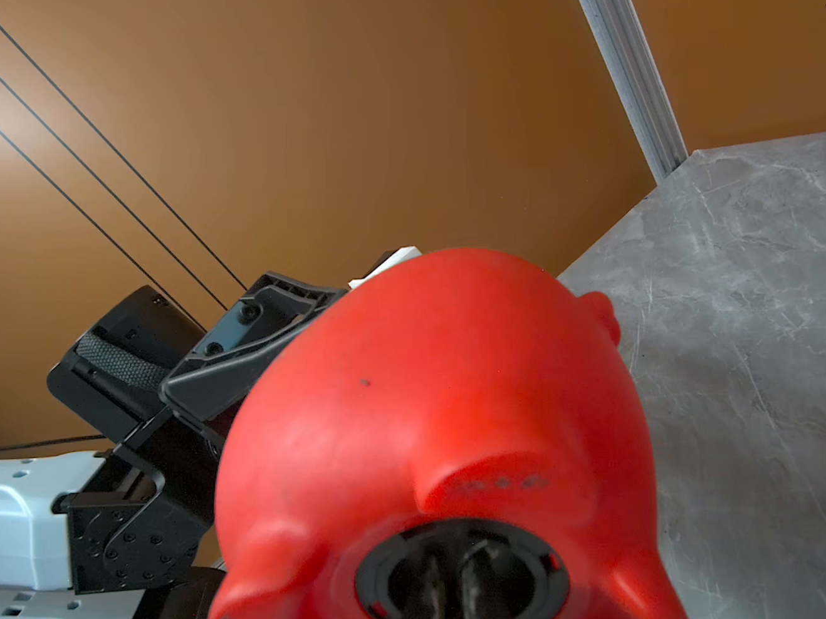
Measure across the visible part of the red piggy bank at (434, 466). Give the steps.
True size ~ 9.2 cm
Endpoints: (221, 463), (654, 471)
Size in the image = sqrt((654 - 221)**2 + (471 - 463)**2) = 433 px
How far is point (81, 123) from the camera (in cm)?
46.4
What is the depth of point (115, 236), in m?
0.497
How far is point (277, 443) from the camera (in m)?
0.080
